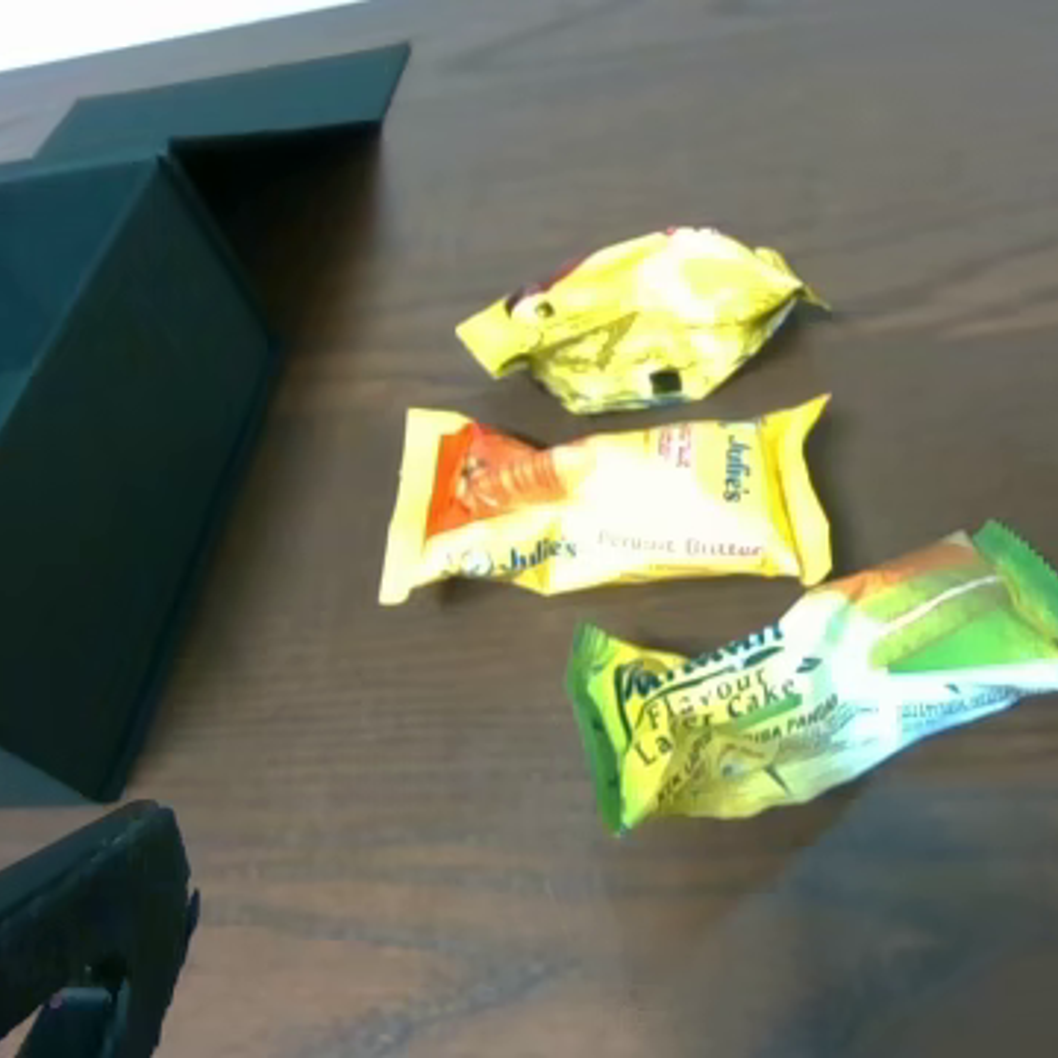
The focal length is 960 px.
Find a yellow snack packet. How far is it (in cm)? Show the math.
Location: (665, 501)
Endpoints: (397, 507), (811, 491)
Apparent size = √((811 − 397)² + (507 − 491)²) = 414 px
True size ≈ 11.3 cm
Distance = focal length × true size ÷ apparent size = 960 × 11.3 ÷ 414 = 26.2 cm
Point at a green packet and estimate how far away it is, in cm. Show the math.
Location: (733, 730)
Endpoints: (827, 583), (874, 765)
Apparent size = √((874 − 827)² + (765 − 583)²) = 188 px
True size ≈ 4.3 cm
Distance = focal length × true size ÷ apparent size = 960 × 4.3 ÷ 188 = 22.0 cm
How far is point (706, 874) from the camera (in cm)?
20.9
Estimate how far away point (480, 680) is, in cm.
24.9
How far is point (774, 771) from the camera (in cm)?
21.2
